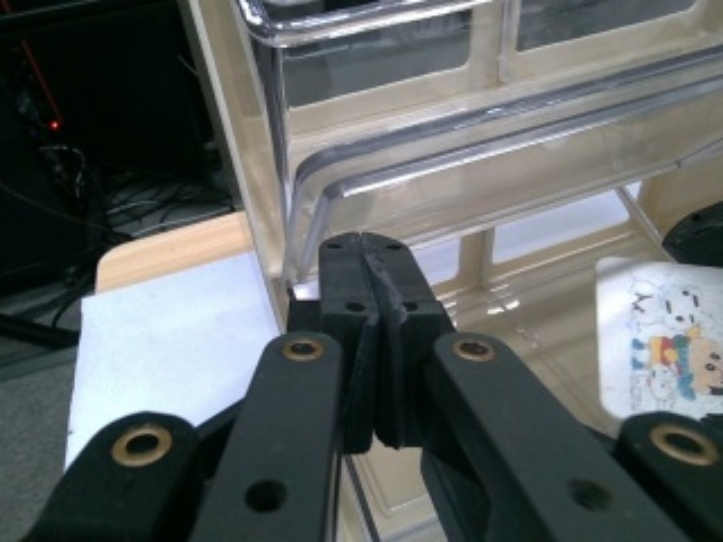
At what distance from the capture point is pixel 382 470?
225mm

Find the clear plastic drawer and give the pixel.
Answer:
(525, 145)

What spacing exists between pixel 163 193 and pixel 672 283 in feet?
5.258

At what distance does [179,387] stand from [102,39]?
1419mm

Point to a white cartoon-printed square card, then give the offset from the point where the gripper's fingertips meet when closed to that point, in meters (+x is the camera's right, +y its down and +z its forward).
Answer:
[699,339], offset (0.098, 0.018, 0.040)

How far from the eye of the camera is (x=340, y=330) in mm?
86

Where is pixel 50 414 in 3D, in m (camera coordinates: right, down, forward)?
(-0.638, 0.295, 0.957)

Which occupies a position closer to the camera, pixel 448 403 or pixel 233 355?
pixel 448 403

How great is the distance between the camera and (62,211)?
44.79 inches

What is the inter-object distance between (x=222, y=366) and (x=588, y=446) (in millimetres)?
253

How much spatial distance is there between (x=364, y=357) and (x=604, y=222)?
0.306 meters

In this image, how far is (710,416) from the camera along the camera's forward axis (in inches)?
5.43

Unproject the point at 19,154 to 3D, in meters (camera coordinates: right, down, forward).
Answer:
(-0.760, -0.259, 1.029)

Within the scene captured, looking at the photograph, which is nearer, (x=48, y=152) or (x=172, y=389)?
(x=172, y=389)

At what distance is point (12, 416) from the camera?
0.956 metres

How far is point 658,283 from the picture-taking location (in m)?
0.166

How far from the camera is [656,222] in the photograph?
0.329 meters

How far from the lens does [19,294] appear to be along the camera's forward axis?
1203mm

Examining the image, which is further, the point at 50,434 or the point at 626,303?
the point at 50,434
